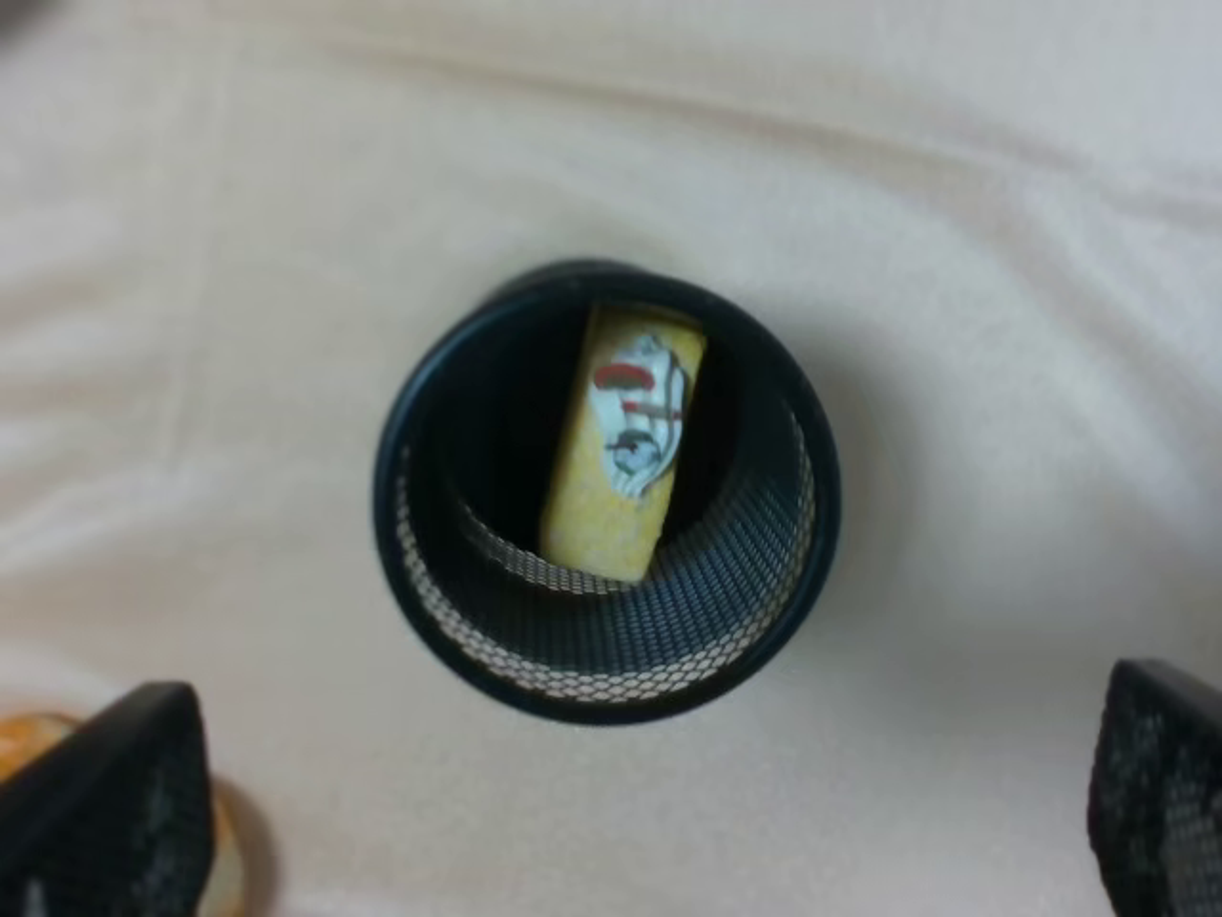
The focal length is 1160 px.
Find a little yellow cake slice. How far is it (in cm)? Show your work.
Pixel: (613, 478)
Edge pixels: (565, 429), (675, 455)
Apparent size = sqrt((675 - 565)**2 + (455 - 429)**2) = 113 px
Real size ~ 2.6 cm
Distance from the camera = focal length * real size / apparent size = 1160 * 2.6 / 113 = 26.7 cm
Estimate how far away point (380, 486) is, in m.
0.216
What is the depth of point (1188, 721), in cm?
9.6
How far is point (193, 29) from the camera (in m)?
0.277
